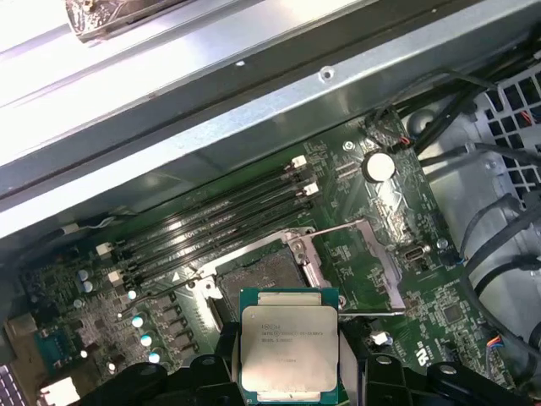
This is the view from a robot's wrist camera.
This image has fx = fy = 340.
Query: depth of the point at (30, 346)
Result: Depth: 230 millimetres.
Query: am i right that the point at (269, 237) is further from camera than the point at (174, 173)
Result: yes
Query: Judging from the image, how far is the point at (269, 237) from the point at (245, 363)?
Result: That's roughly 109 millimetres.
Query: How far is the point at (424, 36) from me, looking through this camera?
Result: 98 millimetres or so.
